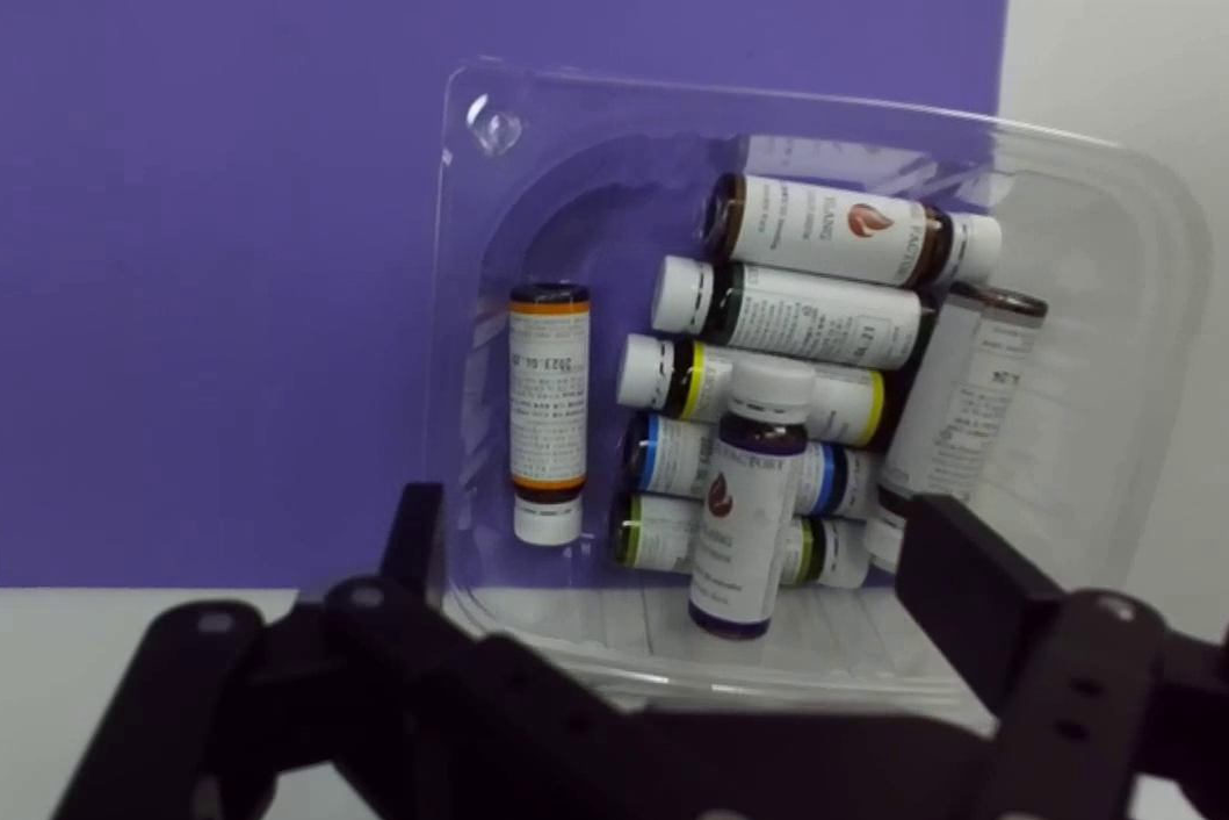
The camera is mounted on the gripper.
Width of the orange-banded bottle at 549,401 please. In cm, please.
2.3 cm
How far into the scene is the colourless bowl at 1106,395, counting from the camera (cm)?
27.7 cm
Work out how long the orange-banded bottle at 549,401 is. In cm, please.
8.2 cm
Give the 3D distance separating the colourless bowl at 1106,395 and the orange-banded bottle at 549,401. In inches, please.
7.3 in
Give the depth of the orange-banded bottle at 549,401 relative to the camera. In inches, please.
9.8 in
